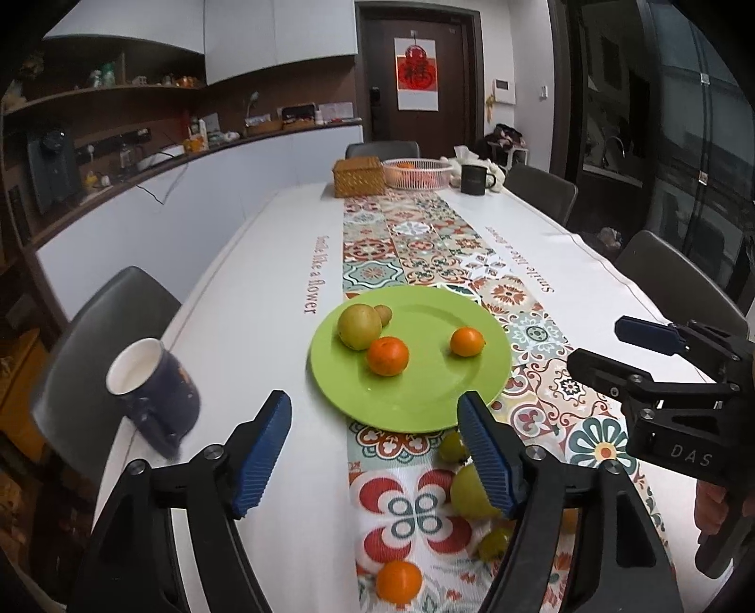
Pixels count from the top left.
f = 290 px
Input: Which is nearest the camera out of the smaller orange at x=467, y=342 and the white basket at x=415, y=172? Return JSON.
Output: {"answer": "smaller orange"}
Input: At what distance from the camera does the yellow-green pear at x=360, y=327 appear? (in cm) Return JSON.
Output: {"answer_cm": 29.9}
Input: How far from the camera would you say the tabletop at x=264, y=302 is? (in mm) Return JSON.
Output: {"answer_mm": 420}
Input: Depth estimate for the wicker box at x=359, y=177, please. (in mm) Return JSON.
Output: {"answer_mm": 798}
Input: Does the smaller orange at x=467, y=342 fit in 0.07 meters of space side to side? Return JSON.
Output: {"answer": true}
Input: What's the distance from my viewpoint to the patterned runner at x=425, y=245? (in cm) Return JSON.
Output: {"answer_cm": 53.5}
